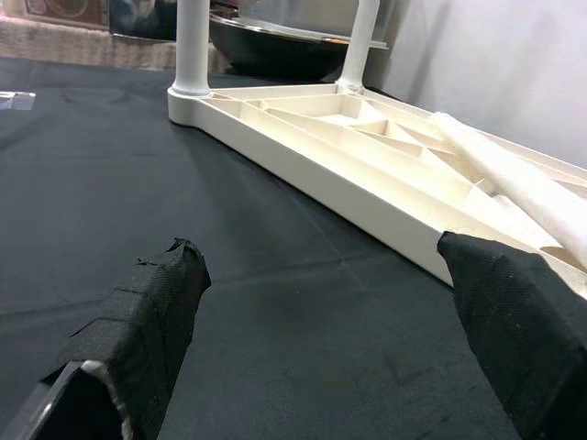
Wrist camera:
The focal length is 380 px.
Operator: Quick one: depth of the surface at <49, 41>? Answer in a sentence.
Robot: From the lens, the surface at <49, 41> is about 819 mm away.
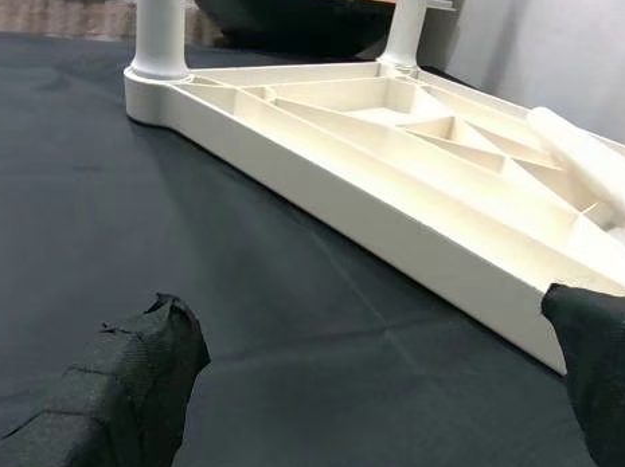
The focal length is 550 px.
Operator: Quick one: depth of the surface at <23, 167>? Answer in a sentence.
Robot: From the lens, the surface at <23, 167> is about 325 mm away.
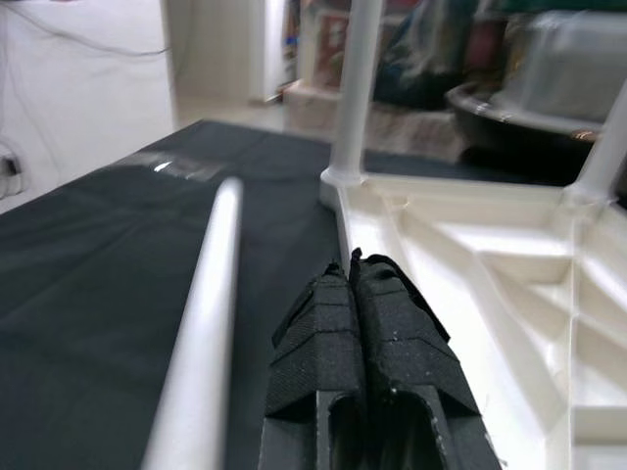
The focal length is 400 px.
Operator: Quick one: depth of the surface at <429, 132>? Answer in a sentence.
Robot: From the lens, the surface at <429, 132> is about 992 mm away.
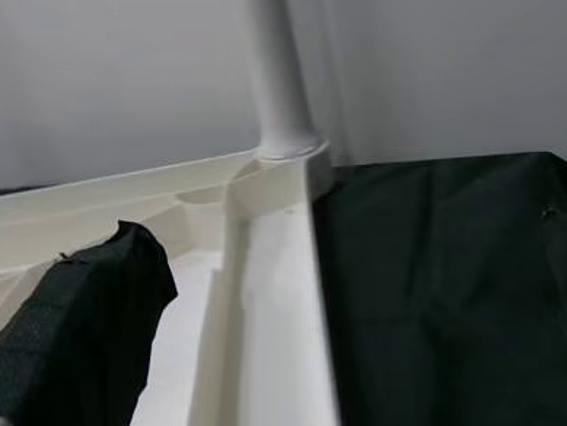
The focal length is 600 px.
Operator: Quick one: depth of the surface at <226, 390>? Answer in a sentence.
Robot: From the lens, the surface at <226, 390> is about 236 mm away.
